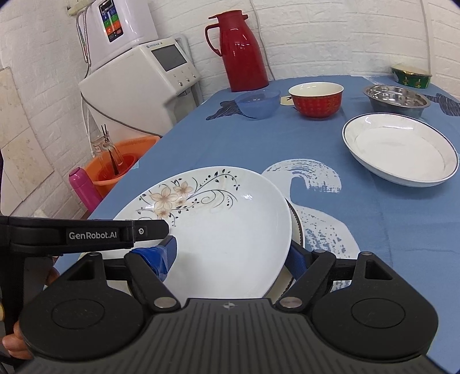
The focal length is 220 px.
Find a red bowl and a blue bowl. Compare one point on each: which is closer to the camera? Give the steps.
Red bowl: at (315, 99), depth ≈ 32.8 cm
Blue bowl: at (259, 104), depth ≈ 40.5 cm
Depths: 32.8 < 40.5
Closer: red bowl
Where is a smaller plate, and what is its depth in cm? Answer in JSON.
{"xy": [396, 147], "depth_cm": 23.6}
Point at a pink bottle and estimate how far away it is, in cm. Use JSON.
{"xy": [79, 179], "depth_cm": 51.7}
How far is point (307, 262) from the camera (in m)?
0.095
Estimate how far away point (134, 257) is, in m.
0.083
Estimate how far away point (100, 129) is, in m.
0.817
